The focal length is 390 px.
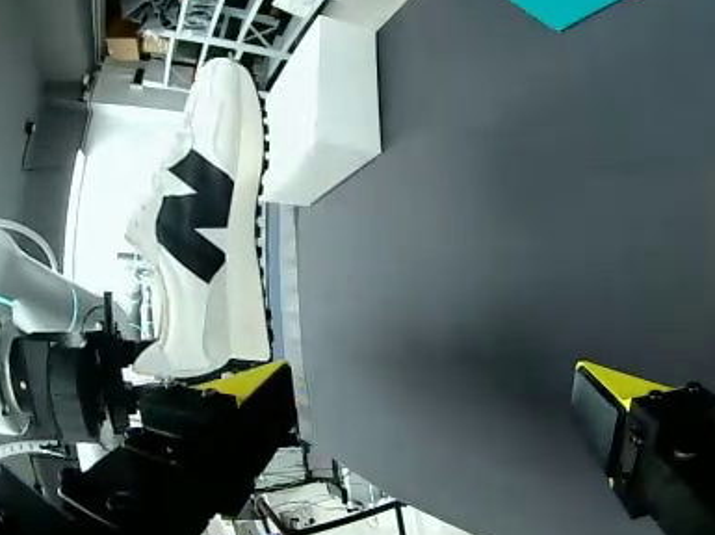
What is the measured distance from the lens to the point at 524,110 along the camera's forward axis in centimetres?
42.1

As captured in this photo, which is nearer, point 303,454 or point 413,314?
point 413,314

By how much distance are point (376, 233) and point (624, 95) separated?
1.650 feet

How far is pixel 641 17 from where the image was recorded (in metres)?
0.264

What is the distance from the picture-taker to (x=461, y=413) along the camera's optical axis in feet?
1.737

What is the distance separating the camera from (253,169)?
30.2 cm

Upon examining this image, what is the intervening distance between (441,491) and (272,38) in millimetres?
4761

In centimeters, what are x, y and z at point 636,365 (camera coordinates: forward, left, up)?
(30.4, -26.6, -10.5)

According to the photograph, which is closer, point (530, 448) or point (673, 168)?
point (673, 168)

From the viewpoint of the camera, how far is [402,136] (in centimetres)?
65.7

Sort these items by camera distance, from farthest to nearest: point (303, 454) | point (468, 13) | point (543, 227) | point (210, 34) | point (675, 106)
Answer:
point (210, 34) > point (303, 454) > point (468, 13) > point (543, 227) > point (675, 106)

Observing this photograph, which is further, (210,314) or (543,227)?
(543,227)

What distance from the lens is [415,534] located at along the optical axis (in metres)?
1.969

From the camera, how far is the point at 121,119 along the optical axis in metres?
4.146

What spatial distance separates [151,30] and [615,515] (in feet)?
15.030

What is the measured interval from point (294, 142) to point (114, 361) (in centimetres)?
57.8

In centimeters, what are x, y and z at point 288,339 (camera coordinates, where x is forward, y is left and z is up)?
(120.4, 22.0, -22.4)

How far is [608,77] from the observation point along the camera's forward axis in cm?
31.4

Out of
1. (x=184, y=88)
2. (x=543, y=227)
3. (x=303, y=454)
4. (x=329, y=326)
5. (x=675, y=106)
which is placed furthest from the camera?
(x=184, y=88)

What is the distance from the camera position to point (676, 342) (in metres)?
0.266

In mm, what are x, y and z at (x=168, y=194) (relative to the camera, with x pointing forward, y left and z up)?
(287, 156, 54)

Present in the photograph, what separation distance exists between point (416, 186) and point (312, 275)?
1.561ft

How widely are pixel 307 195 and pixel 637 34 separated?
78.5 cm
